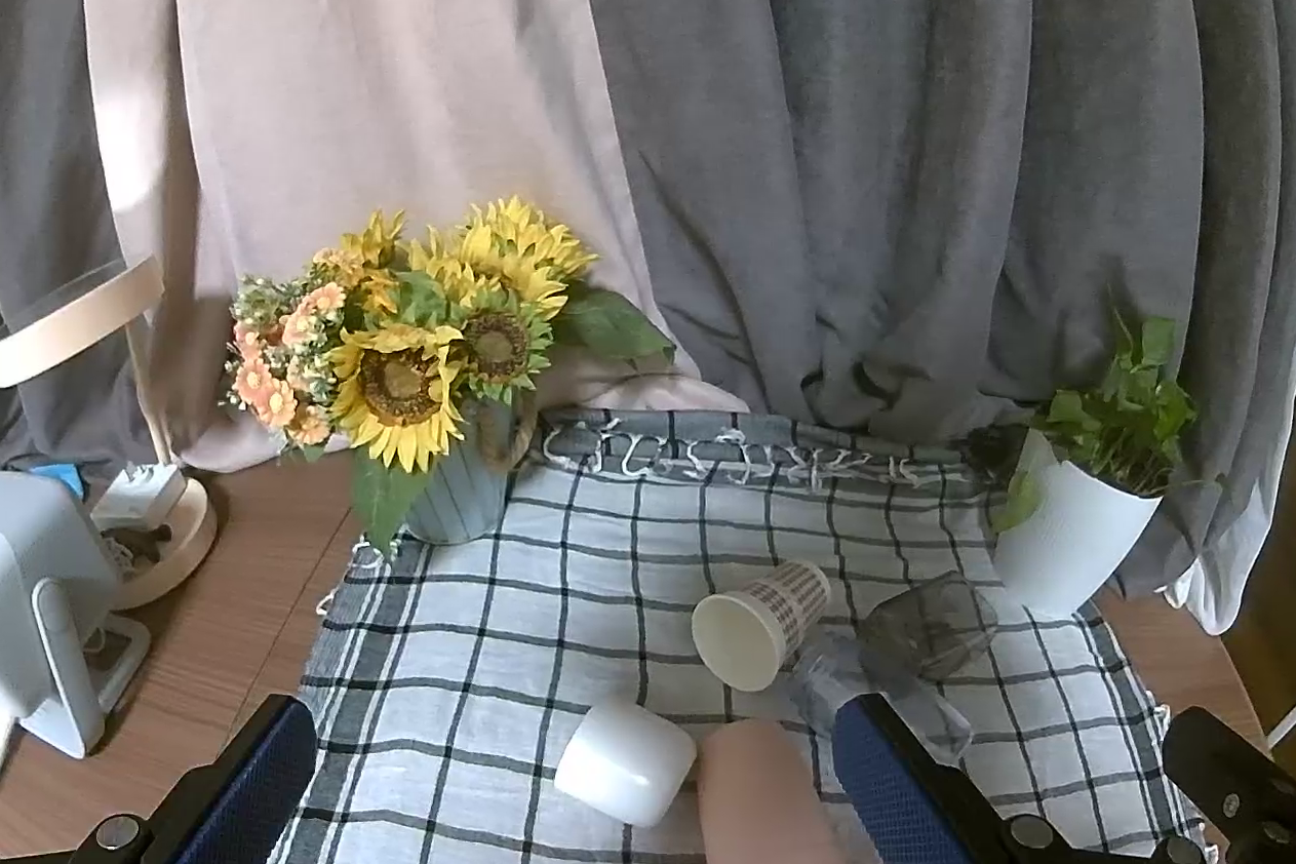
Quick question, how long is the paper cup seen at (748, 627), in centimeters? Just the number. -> 9.9
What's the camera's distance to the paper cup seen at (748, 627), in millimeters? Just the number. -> 399
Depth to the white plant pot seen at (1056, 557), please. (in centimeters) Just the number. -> 41.4
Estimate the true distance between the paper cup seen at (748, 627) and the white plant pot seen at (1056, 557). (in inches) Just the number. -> 11.5
